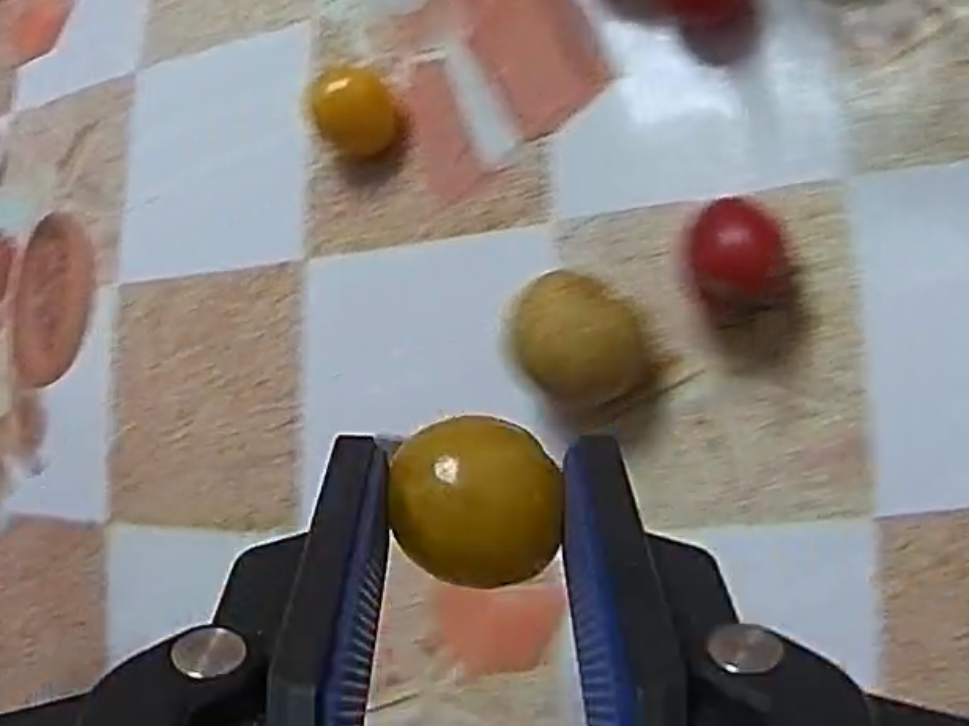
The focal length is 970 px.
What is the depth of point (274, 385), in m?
0.228
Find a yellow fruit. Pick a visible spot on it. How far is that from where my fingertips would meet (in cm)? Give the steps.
Where the fingertips would meet: at (477, 492), depth ≈ 12.9 cm
Yellow fruit: at (471, 482), depth ≈ 11.4 cm
Ahead = object depth − fingertip depth = 11.4 − 12.9 = -1.5 cm
Right of the fingertips ≈ -0.1 cm
Down from the fingertips ≈ -0.5 cm
Distance = √(ahead² + right² + down²) = √((-1.5)² + (-0.1)² + (-0.5)²) = 1.6 cm
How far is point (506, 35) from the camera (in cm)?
22.4
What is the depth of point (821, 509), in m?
0.167
